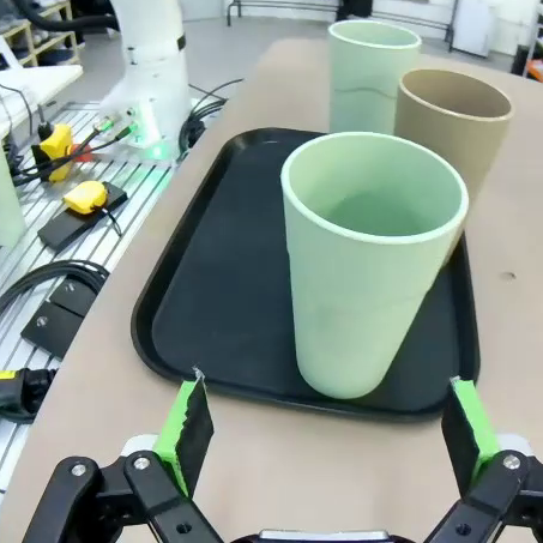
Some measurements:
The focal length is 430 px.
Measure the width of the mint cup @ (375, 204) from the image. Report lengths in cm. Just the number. 7.6
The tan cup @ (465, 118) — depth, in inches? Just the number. 9.8
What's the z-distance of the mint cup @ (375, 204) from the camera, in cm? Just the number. 25.0
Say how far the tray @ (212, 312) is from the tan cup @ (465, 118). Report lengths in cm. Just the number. 22.8
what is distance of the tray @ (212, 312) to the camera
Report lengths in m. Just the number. 0.326
